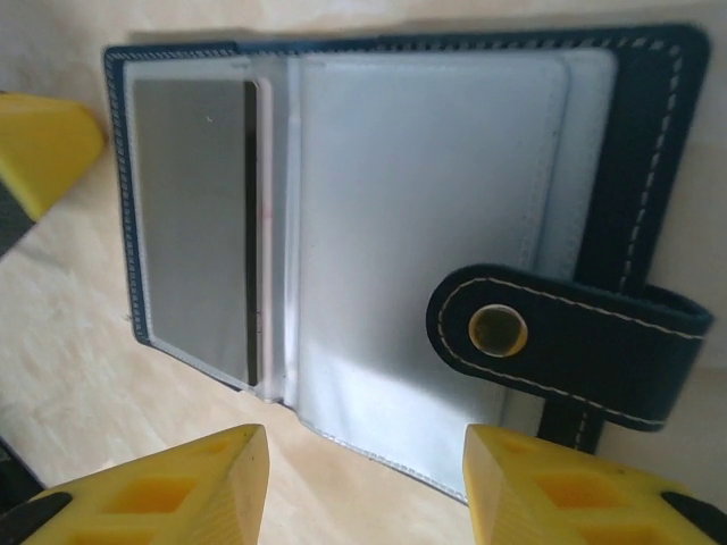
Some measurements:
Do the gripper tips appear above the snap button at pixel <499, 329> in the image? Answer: No.
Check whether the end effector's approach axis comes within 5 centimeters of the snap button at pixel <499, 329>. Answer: Yes.
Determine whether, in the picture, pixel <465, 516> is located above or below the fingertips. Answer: Below.
